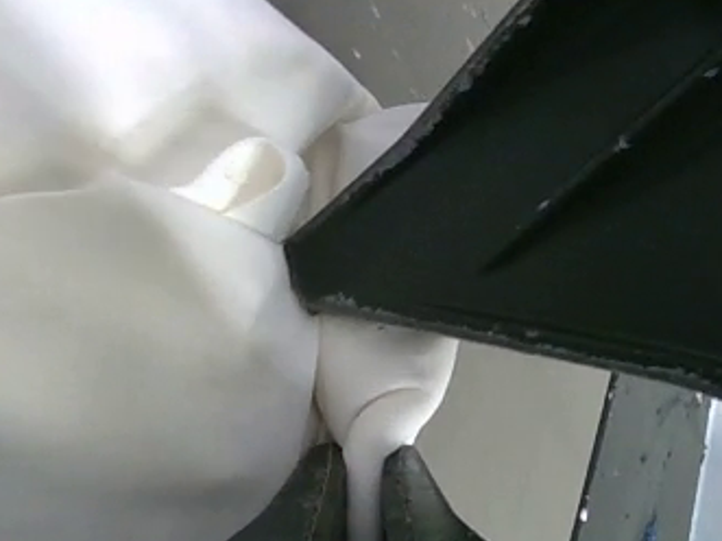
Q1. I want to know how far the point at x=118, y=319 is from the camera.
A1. 11.4 centimetres

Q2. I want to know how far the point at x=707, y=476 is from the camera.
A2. 39.6 centimetres

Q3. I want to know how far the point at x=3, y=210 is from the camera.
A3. 10.2 centimetres

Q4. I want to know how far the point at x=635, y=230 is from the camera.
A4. 11.2 centimetres

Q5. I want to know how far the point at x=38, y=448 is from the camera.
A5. 10.4 centimetres

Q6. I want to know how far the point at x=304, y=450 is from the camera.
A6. 14.1 centimetres

